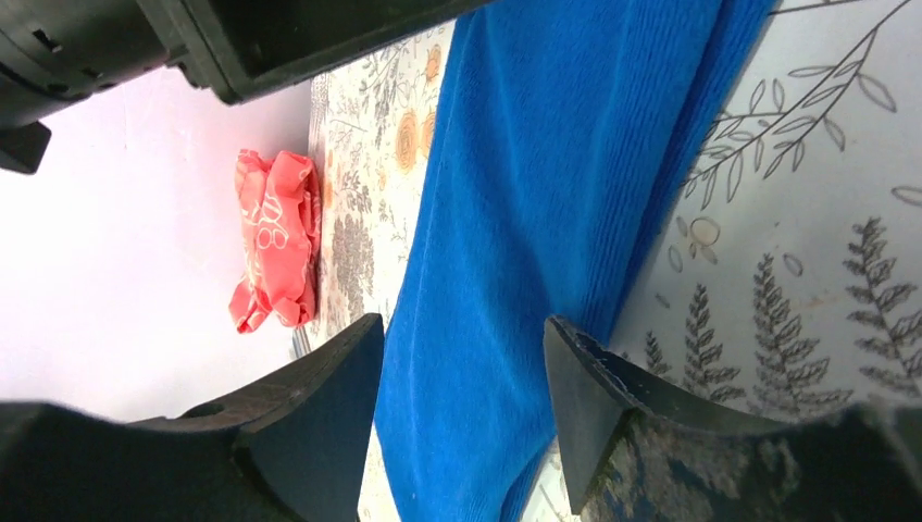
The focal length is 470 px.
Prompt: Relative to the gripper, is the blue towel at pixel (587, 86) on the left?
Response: no

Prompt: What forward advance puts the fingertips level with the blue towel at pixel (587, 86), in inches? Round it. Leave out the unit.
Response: 2

